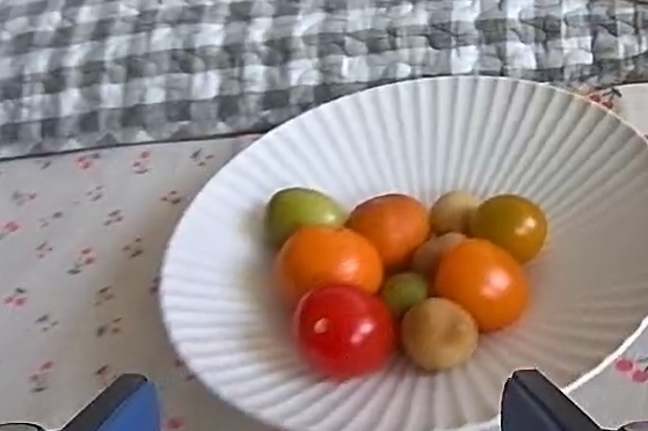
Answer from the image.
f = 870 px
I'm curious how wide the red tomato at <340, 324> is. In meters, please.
0.037 m
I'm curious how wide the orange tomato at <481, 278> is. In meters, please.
0.038 m
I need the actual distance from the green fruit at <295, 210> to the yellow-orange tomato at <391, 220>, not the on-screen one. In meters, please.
0.043 m
